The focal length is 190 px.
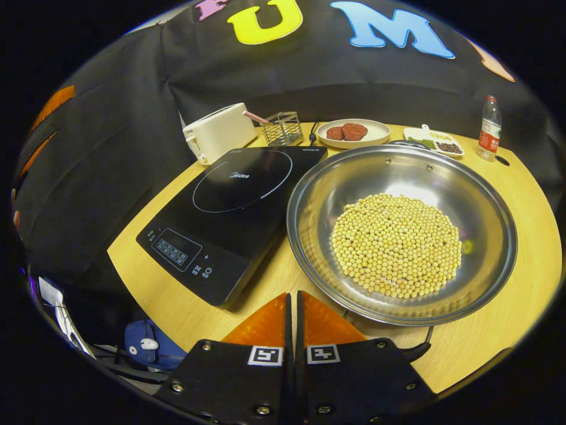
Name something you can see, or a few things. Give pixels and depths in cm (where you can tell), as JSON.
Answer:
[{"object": "wide steel pot", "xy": [477, 195]}, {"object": "white toaster", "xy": [217, 131], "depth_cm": 47.5}, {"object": "bottle", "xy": [488, 127]}, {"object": "blue bag", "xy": [147, 353]}, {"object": "black induction cooktop", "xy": [230, 206], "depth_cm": 26.2}, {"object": "wire basket", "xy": [281, 127]}]

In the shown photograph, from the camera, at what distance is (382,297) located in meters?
0.145

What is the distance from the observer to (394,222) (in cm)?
20.6

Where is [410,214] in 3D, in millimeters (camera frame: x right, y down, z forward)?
(166, 2, 207)

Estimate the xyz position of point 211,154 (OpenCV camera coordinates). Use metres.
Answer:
(-0.207, -0.190, 0.497)

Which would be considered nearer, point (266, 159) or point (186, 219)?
point (186, 219)

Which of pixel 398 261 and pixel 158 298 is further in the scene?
pixel 158 298

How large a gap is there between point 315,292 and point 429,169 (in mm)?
243

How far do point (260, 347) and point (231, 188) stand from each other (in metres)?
0.275

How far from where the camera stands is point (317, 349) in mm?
59

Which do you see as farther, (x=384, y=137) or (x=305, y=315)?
(x=384, y=137)

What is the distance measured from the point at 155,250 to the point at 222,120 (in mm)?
445

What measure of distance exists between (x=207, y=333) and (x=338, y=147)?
47.3 cm

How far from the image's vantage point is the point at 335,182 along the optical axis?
24.2 cm

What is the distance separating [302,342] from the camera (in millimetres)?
71

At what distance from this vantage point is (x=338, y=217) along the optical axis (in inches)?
9.23

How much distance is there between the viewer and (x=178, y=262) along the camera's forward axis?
0.197 m

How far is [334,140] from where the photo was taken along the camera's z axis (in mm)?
405
